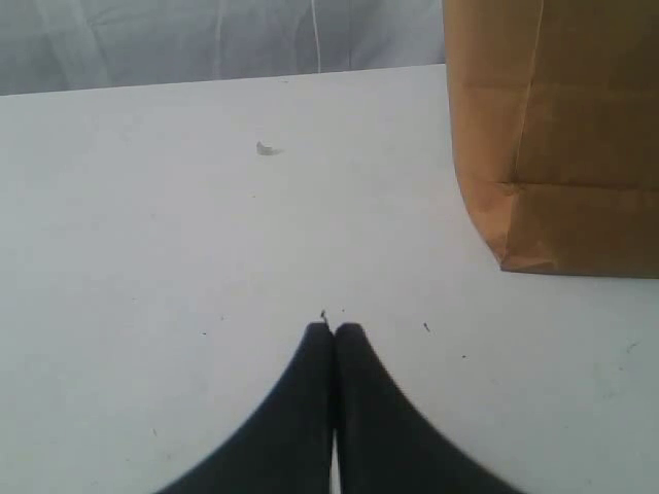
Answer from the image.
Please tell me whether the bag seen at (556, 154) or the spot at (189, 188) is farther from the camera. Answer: the spot at (189, 188)
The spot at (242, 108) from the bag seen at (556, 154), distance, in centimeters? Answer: 40.5 centimeters
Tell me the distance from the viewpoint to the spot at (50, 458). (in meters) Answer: 0.271 meters
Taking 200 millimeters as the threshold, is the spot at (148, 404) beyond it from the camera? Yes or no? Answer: yes
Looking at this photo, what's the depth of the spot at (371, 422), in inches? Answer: 3.0 inches
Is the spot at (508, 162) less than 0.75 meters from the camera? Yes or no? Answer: yes
